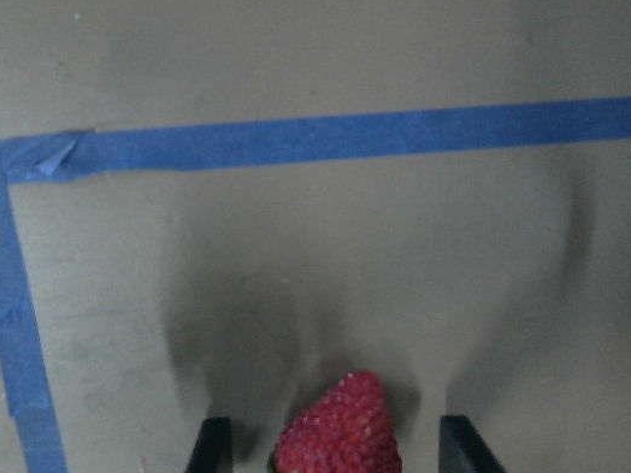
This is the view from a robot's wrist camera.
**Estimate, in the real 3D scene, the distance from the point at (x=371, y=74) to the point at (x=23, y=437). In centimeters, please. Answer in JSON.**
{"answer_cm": 12.5}

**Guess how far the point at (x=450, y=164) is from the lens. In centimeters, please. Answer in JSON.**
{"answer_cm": 13.5}

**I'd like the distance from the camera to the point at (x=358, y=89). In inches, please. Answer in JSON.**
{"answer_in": 5.0}

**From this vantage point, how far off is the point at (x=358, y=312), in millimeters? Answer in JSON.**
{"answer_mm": 144}

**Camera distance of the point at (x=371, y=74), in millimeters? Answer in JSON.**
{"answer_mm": 125}

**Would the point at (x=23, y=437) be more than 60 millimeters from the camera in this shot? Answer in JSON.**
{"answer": true}

